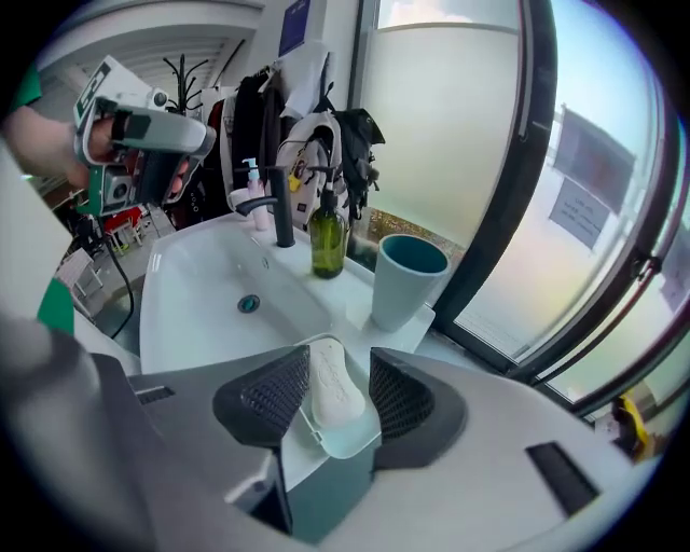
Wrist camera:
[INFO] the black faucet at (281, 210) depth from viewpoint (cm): 32.9
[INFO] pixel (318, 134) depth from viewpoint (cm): 50.6
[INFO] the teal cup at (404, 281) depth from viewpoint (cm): 15.0
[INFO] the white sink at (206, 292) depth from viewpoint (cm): 37.9
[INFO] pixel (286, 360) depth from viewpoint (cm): 8.3
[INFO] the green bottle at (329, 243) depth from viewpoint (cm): 26.4
